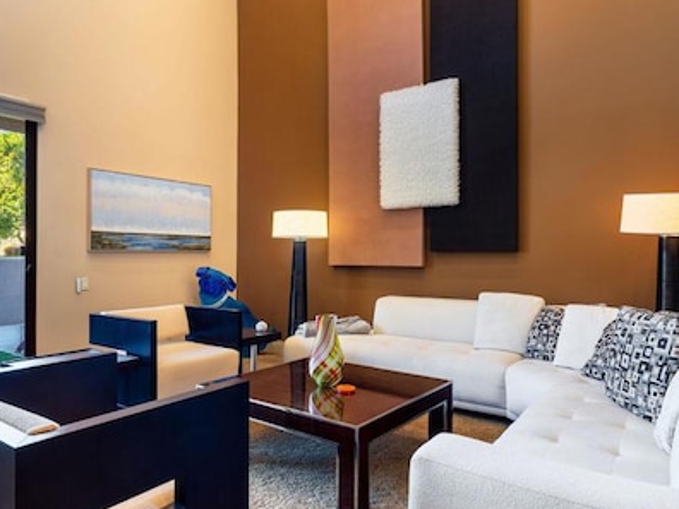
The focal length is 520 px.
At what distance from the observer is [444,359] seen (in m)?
3.61

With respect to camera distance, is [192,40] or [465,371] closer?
[465,371]

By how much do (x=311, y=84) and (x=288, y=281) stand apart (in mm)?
2086

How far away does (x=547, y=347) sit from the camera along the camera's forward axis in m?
3.60

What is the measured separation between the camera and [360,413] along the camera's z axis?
2363 millimetres

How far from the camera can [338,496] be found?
217 centimetres

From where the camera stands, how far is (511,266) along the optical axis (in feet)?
14.3

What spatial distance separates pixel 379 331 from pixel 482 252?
1.08 m

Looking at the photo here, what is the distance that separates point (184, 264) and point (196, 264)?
6.6 inches

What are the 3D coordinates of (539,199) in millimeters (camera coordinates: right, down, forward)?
(1559, -434, 4242)

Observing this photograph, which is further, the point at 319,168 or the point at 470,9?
the point at 319,168

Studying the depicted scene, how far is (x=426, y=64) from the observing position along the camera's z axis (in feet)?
15.4

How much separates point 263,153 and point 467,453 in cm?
485

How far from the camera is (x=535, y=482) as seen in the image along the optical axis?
1164mm

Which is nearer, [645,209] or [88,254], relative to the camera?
[645,209]

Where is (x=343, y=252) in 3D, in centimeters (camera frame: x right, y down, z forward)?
(3, -2, 510)

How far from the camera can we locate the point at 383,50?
4880mm

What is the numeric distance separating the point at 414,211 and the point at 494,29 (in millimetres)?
1605

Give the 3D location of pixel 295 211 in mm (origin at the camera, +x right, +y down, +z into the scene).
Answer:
(-428, -408, 4905)

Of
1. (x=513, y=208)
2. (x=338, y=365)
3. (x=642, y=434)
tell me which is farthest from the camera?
(x=513, y=208)

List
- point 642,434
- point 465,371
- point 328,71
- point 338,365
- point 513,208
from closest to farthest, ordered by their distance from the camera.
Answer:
point 642,434 → point 338,365 → point 465,371 → point 513,208 → point 328,71

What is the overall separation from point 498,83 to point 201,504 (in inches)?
154

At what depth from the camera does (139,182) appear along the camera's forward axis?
4761mm
